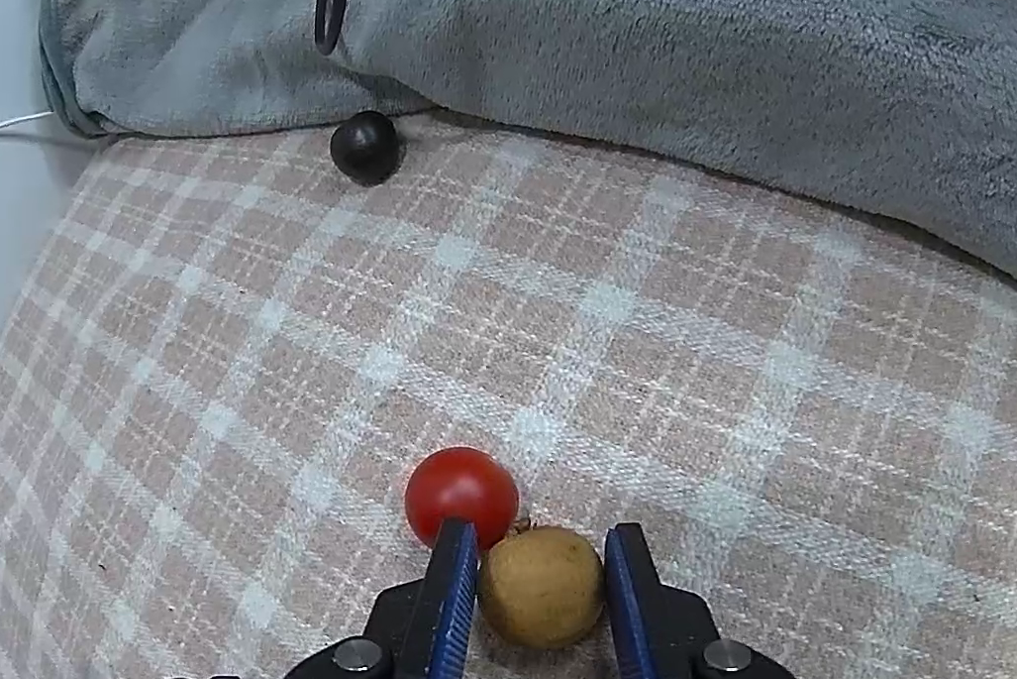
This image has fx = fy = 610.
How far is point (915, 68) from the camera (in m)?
0.10
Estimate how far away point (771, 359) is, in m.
0.14
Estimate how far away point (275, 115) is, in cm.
20.8
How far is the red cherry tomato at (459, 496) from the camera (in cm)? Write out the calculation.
True size ≈ 2.5 cm
Opposite edges: (404, 491), (519, 503)
Size in pixels = √((519 - 404)² + (503 - 491)²) = 116 px
Distance = focal length · true size / size in pixels = 610 · 2.5 / 116 = 13.1 cm
